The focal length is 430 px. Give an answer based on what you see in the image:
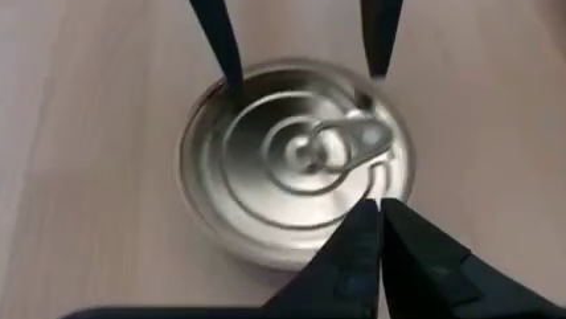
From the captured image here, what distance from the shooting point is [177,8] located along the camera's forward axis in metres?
0.254

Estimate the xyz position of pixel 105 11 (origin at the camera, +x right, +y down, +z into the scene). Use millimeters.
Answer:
(-98, -83, 252)

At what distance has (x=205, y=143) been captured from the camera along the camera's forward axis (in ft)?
0.587

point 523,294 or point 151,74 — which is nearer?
point 523,294

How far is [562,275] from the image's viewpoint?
18.5 cm

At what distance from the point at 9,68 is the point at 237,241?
158 millimetres

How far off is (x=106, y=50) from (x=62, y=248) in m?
0.105

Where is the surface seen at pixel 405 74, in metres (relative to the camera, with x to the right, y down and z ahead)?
(0.069, -0.048, 0.237)

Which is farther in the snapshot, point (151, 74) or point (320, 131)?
point (151, 74)

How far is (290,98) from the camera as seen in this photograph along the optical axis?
0.601ft

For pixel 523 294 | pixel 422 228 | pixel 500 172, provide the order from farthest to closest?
pixel 500 172 → pixel 422 228 → pixel 523 294

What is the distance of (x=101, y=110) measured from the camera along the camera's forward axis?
0.222 m

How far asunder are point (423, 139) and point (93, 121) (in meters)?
0.164

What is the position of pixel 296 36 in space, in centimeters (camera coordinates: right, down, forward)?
(0.8, -7.0, 24.7)

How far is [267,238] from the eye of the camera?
162mm

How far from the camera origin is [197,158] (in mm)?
176

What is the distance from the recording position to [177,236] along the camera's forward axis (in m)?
0.193

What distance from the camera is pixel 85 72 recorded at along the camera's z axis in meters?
0.232

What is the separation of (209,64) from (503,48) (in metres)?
0.175

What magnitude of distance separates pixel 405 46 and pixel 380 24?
0.087 m

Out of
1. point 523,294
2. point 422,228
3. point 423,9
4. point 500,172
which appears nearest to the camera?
point 523,294

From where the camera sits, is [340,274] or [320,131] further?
[320,131]

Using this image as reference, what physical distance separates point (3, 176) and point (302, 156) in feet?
0.442
